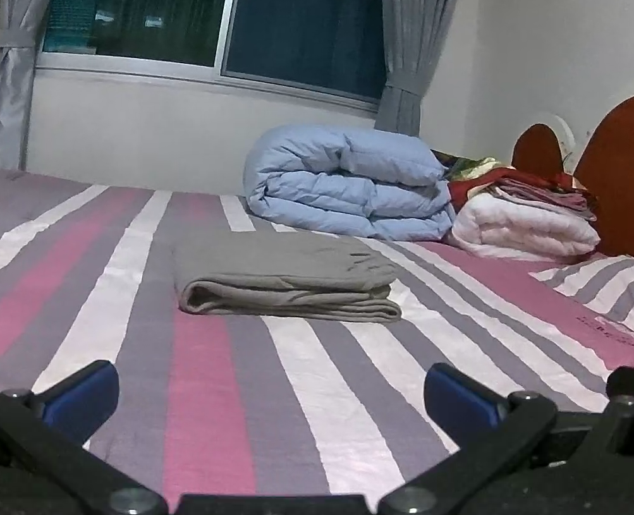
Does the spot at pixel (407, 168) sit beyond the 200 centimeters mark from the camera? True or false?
False.
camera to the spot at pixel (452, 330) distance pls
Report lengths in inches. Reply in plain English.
The camera is separated from the spot at pixel (452, 330) by 23 inches.
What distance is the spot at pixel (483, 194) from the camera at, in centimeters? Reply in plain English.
The spot at pixel (483, 194) sits 118 centimeters from the camera.
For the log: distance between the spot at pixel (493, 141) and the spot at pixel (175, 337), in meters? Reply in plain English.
Taking depth into account, the spot at pixel (493, 141) and the spot at pixel (175, 337) are 1.87 meters apart.
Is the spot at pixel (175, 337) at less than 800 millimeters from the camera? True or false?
True.
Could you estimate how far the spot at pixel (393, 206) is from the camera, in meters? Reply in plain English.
The camera is separated from the spot at pixel (393, 206) by 1.17 meters.
